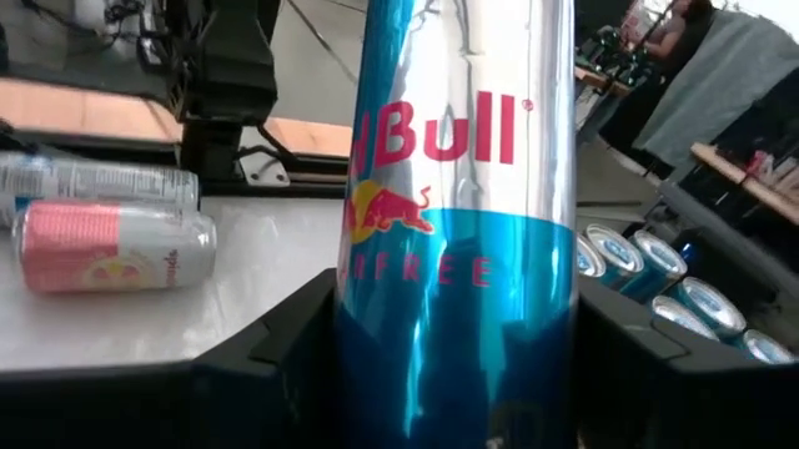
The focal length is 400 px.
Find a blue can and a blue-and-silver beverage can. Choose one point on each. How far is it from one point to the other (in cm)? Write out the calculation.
Blue can: at (664, 270), depth ~ 33.7 cm
Blue-and-silver beverage can: at (619, 253), depth ~ 32.3 cm
Difference in the image plane ~ 4.8 cm
Depth difference = 33.7 - 32.3 = 1.4 cm
Distance = sqrt(difference in the image plane**2 + depth difference**2) = sqrt(4.8**2 + 1.4**2) = 5.0 cm
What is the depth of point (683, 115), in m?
3.020
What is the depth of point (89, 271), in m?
0.274
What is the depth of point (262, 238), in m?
0.428
